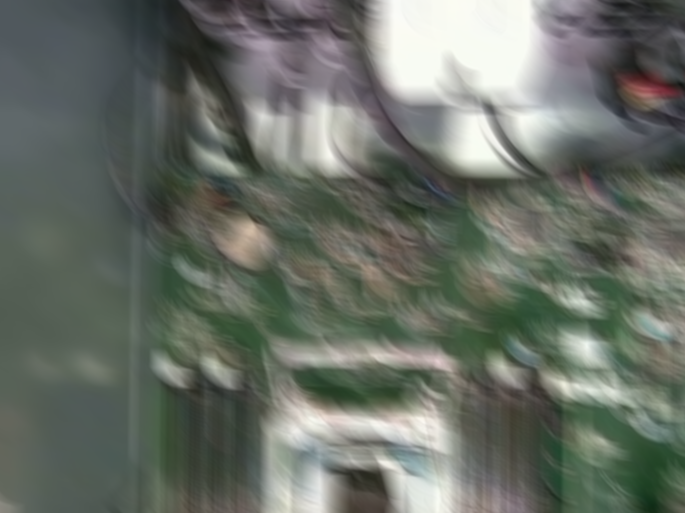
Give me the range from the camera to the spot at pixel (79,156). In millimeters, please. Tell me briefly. Estimated at 187 mm.
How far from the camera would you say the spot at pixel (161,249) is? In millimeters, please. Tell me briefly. The spot at pixel (161,249) sits about 252 mm away.
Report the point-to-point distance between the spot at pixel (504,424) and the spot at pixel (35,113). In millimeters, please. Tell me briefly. About 208 mm.
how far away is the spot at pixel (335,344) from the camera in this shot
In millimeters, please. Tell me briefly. 250 mm from the camera.
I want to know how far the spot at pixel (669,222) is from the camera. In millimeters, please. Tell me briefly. Its depth is about 246 mm.
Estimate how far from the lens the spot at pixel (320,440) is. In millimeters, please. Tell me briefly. Its depth is about 245 mm.
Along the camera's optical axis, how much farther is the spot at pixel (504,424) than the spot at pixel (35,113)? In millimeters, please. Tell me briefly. By about 86 mm.
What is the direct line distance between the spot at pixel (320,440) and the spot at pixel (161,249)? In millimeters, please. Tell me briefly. approx 107 mm
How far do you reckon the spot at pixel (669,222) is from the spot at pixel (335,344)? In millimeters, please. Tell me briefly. Roughly 151 mm.
